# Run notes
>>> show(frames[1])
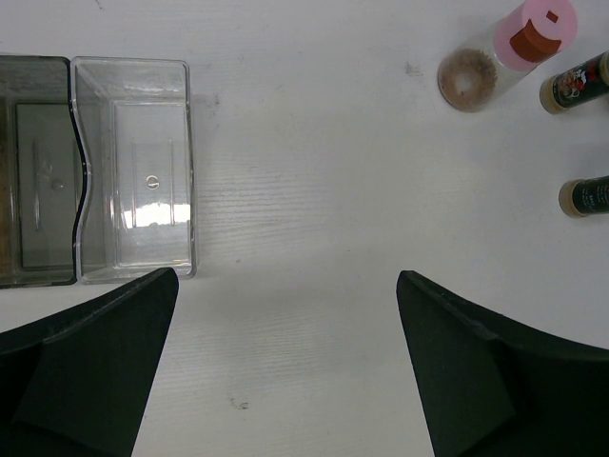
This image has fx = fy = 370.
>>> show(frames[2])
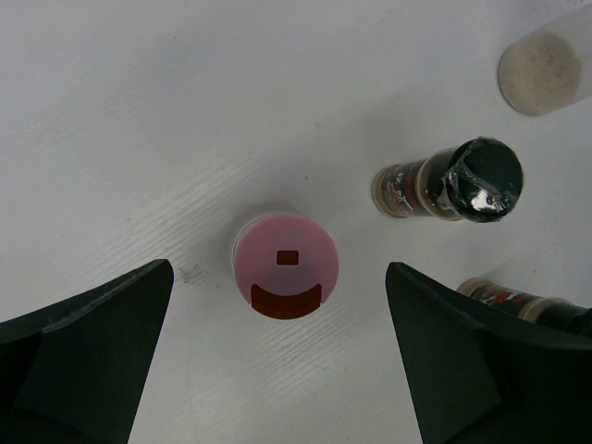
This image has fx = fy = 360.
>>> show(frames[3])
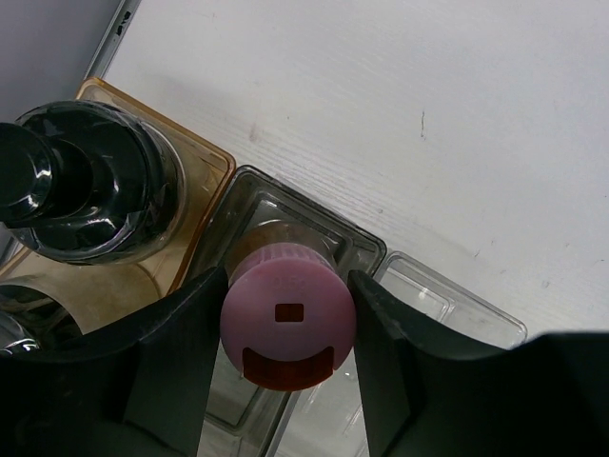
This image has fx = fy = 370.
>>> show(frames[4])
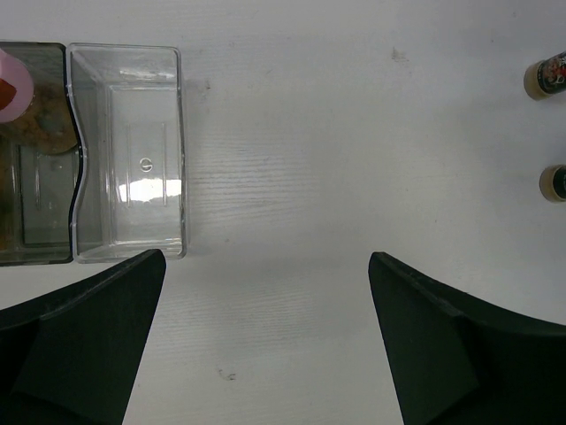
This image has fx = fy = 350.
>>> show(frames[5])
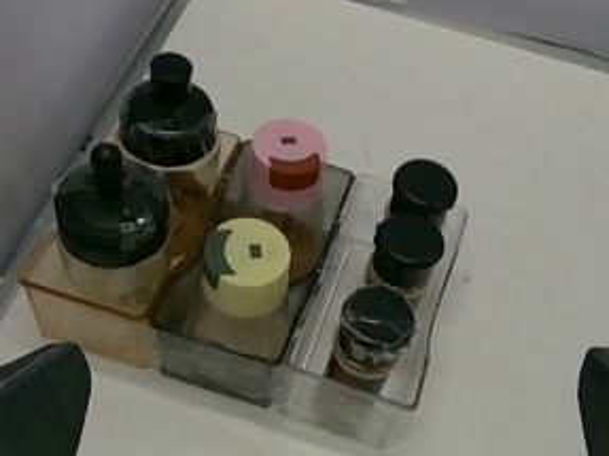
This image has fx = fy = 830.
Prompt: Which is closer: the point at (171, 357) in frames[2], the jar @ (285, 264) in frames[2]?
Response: the jar @ (285, 264) in frames[2]

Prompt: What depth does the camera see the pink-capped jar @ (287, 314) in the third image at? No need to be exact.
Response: 111 mm

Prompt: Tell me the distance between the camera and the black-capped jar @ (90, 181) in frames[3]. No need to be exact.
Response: 109 mm

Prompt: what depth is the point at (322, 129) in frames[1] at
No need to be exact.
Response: 349 mm

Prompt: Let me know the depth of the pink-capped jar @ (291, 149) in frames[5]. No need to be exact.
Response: 505 mm

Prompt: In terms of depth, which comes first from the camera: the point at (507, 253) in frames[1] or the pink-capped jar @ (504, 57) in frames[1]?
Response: the pink-capped jar @ (504, 57) in frames[1]

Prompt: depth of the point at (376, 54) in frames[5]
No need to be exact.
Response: 742 mm

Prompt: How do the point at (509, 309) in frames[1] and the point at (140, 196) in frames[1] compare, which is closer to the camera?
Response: the point at (140, 196) in frames[1]

